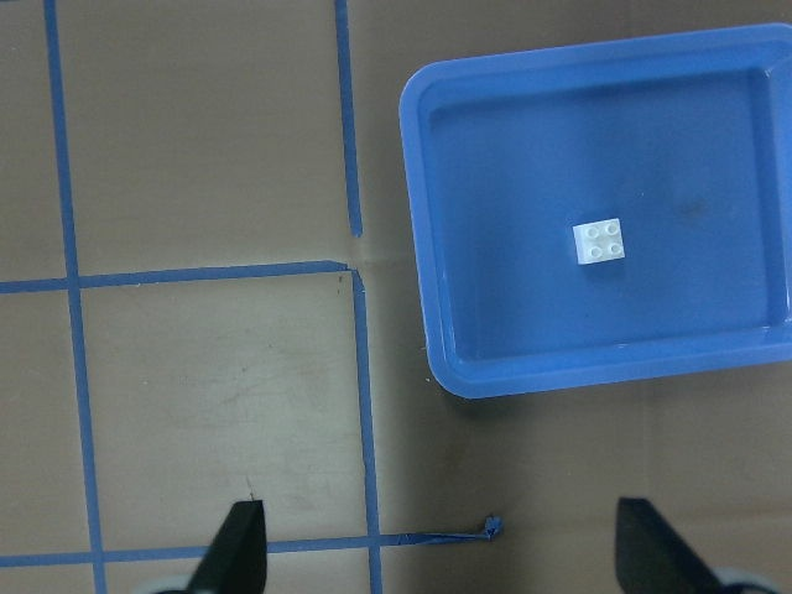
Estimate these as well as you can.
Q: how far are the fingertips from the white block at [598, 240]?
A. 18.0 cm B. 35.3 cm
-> B. 35.3 cm
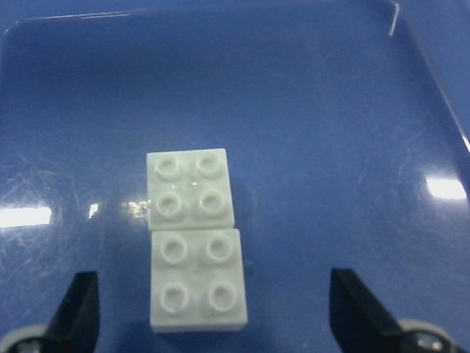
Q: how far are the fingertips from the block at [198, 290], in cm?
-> 1.3 cm
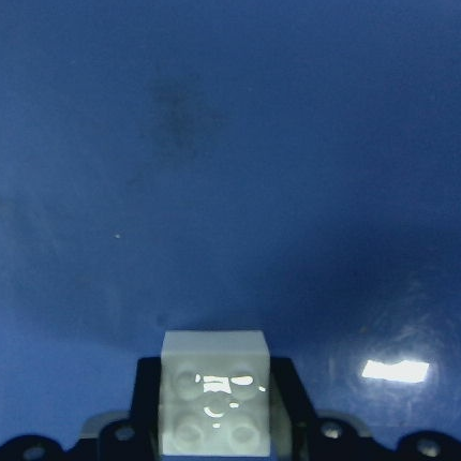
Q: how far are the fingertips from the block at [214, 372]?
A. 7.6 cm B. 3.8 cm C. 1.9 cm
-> C. 1.9 cm
